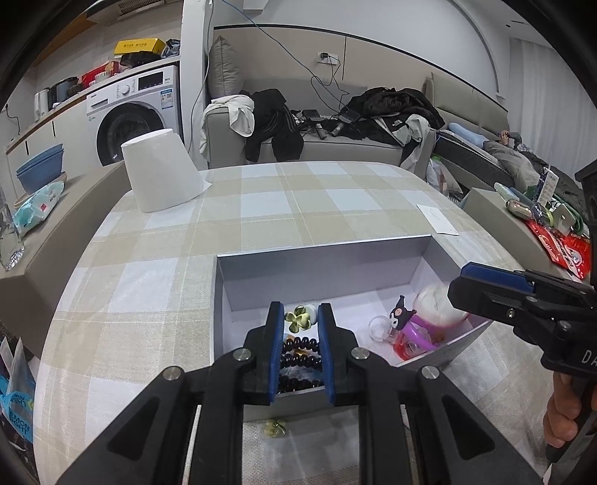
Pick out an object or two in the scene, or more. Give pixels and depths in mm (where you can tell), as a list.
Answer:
- white paper roll (161, 172): 286 mm
- sofa (321, 146): 1046 mm
- black bead bracelet (300, 360)
- yellow-green flower clip (299, 317): 123 mm
- open grey box (325, 261): 171 mm

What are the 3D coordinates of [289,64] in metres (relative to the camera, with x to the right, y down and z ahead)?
(-0.064, -1.368, 1.232)

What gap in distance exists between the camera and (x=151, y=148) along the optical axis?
0.843 ft

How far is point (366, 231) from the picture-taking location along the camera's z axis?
0.293 metres

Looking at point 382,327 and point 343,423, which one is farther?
point 382,327

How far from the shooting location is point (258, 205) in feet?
1.083

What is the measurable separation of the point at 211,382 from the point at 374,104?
152.0cm

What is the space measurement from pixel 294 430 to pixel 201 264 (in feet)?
0.604

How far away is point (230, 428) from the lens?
0.151 feet

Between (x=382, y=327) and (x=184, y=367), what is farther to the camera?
(x=382, y=327)

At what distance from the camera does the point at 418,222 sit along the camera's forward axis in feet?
1.058

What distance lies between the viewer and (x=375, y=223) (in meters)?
0.310

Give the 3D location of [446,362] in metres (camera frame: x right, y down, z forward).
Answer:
(0.122, 0.089, 0.145)

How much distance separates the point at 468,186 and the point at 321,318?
6.561ft

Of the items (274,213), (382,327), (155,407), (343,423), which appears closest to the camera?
(155,407)

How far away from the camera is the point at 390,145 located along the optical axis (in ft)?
3.816

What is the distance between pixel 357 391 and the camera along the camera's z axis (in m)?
0.063

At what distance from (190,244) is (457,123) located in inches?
98.91
